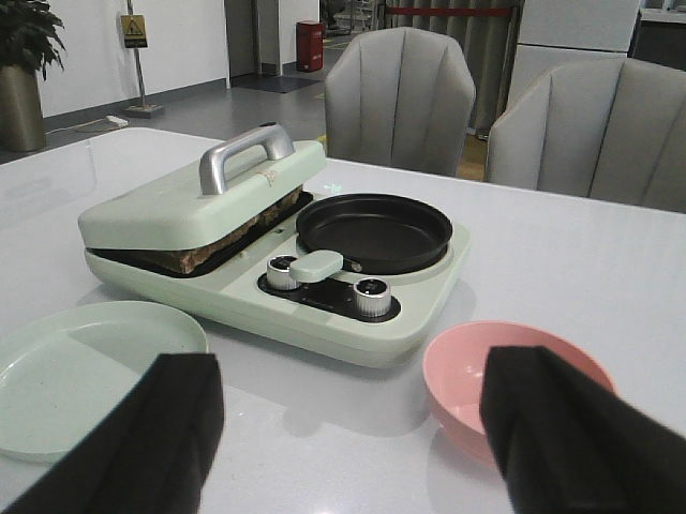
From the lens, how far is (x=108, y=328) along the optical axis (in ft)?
1.643

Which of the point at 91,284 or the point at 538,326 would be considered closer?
the point at 538,326

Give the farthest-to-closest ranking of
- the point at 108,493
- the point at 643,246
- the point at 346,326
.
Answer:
1. the point at 643,246
2. the point at 346,326
3. the point at 108,493

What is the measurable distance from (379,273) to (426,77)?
139.7 cm

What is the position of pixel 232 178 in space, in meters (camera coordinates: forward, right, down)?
(0.527, -0.108, -0.066)

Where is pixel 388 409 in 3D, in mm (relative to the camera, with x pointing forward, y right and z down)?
(425, 39, 133)

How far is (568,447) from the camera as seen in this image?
3.09 inches

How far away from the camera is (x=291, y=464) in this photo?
1.237 ft

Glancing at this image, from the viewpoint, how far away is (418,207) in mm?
602

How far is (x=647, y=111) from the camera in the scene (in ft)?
3.839

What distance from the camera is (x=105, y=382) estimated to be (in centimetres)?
43.6

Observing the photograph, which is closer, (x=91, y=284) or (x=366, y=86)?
(x=91, y=284)

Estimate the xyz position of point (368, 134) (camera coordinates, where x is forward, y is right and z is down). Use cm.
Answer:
(182.9, 9.7, -38.2)

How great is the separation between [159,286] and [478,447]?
31.3 cm

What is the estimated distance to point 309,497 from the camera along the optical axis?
35.4cm

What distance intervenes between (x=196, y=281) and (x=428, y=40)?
4.959ft

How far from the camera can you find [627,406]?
8.1 centimetres

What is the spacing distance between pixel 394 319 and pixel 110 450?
1.202 ft

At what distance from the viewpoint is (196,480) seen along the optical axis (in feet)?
0.289

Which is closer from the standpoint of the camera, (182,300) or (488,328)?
(488,328)

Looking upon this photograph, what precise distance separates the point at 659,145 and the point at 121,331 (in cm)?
115.2

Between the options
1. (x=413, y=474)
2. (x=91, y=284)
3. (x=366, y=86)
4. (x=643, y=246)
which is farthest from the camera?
(x=366, y=86)
